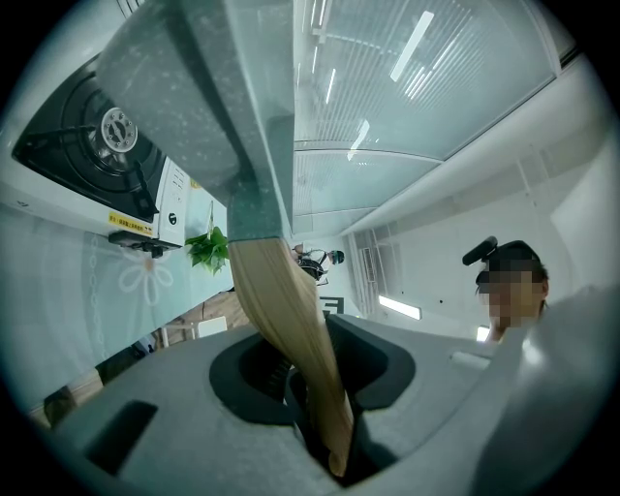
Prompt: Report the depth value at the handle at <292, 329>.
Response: About 0.07m from the camera.

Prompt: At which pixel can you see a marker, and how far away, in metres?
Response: There isn't a marker in this view.

